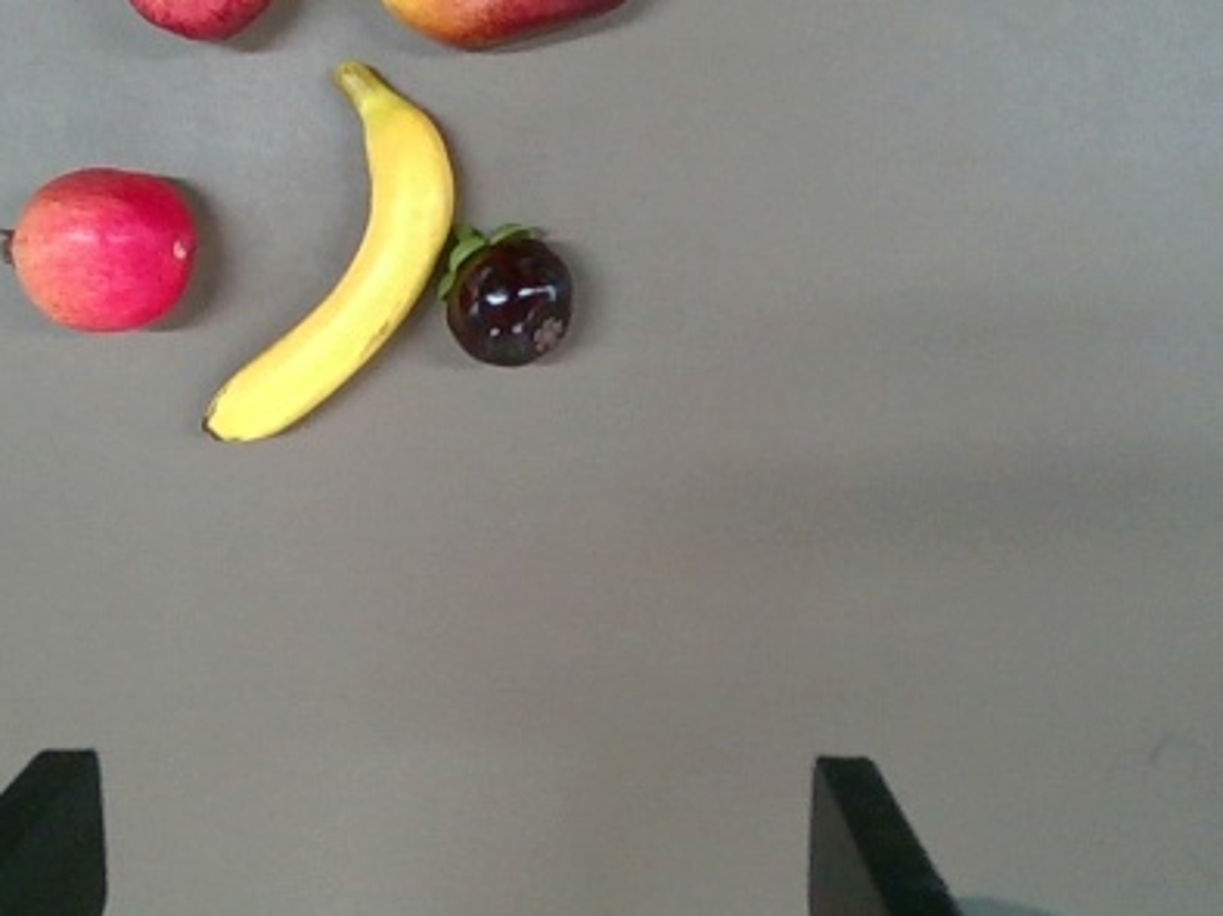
[request] I'm curious how wide the red fruit near (103,240) is. In inches, please. Number only.
[reply] 3.3
[request] Let me check the distance from the red fruit near (103,240) to the banana near (296,374). In inches, please. Number only.
[reply] 4.1
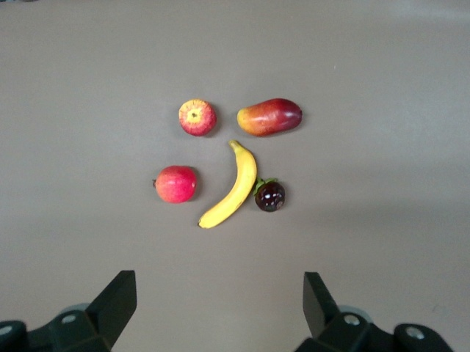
[request] I'm curious how wide the apple near (198,119) is. In inches, please. Number only.
[reply] 2.6
[request] Let me check the distance from the red fruit near (175,182) to the banana near (232,201). In inches, please. Number only.
[reply] 4.6
